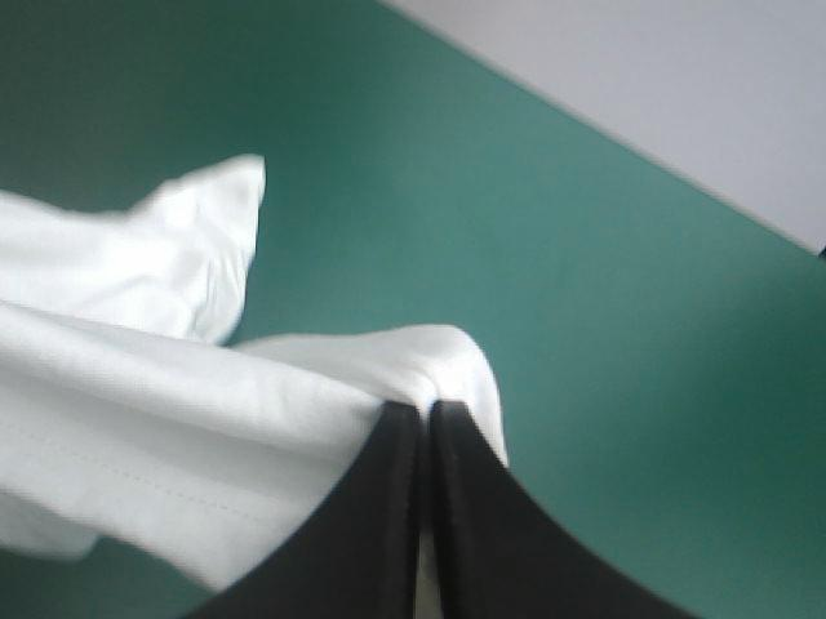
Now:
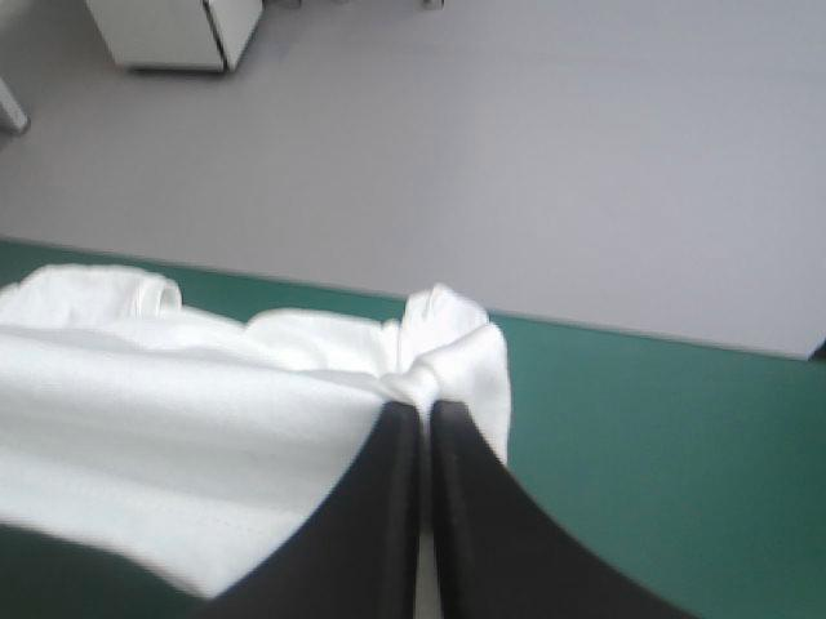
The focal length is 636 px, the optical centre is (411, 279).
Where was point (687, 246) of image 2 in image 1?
[743, 138]
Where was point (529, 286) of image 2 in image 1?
[616, 122]
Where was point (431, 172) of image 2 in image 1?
[554, 0]
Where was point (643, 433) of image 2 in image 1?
[681, 251]
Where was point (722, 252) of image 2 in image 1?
[767, 152]
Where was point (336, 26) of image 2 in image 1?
out of view
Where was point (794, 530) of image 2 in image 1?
[765, 346]
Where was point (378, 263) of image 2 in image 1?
[497, 58]
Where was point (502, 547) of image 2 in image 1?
on the gripper
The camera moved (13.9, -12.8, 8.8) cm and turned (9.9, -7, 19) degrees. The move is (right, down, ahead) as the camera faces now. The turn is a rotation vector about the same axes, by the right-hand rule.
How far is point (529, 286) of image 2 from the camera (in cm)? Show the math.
Match in image 1: (616, 122)
Lens distortion: small
With the camera's turn undone = (616, 122) rotated by (-9.9, 7, -19) degrees = (649, 158)
Disparity in y = 158 - 286 = -128 px
Pixels from centre = 158 - 279 = -121 px
Depth = (focal length × move down - pixels from centre × move ahead) / disparity = (636 × (-12.8) - (-121) × 8.8) / (-128) = (-8140.8 - (-1064.8)) / (-128) = -7076 / (-128) = 55.3 cm
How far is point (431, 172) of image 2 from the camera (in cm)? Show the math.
Match in image 1: (554, 0)
Lens distortion: small
With the camera's turn undone = (554, 0) rotated by (-9.9, 7, -19) degrees = (546, 74)
Disparity in x = 546 - 431 = 115 px
Pixels from centre = 546 - 411 = 135 px
Depth = (focal length × move right - pixels from centre × move ahead) / disparity = (636 × 13.9 - 135 × 8.8) / 115 = (8840.4 - 1188) / 115 = 7652.4 / 115 = 66.5 cm
